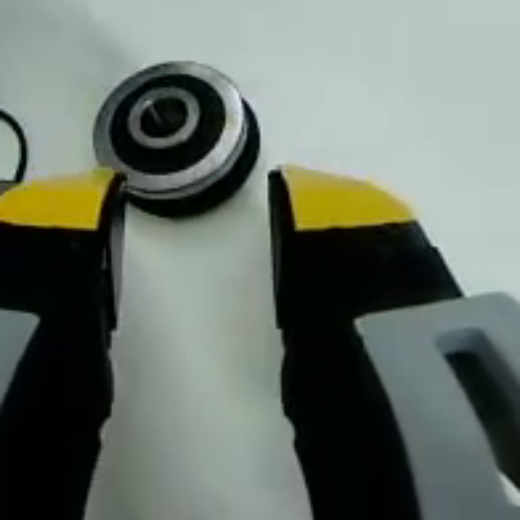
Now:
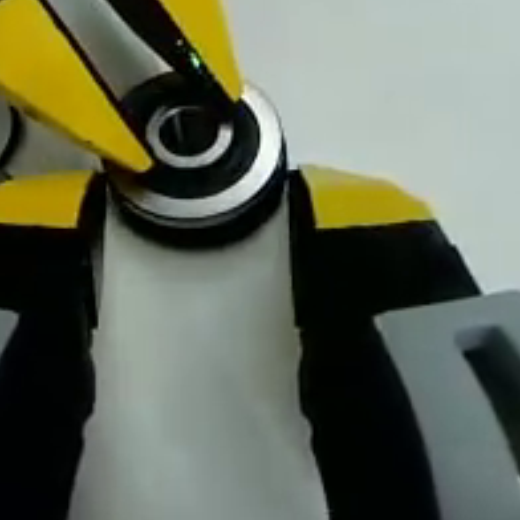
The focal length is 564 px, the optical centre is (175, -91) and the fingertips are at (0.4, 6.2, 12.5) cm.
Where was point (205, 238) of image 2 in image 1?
[189, 206]
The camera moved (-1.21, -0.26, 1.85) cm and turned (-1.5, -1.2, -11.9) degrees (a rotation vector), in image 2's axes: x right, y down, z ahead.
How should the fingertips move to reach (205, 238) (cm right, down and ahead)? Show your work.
In image 1: (189, 206)
Lens distortion: too large to triangulate
Estimated depth ≈ 11.2 cm
Right of the camera ≈ 0.7 cm
Down from the camera ≈ 7.5 cm
Offset = (right, down, depth) − fingertips = (0.7, 7.5, 11.2) − (0.4, 6.2, 12.5) = (0.3, 1.3, -1.3) cm
Would the fingertips close on that exact spot? maybe
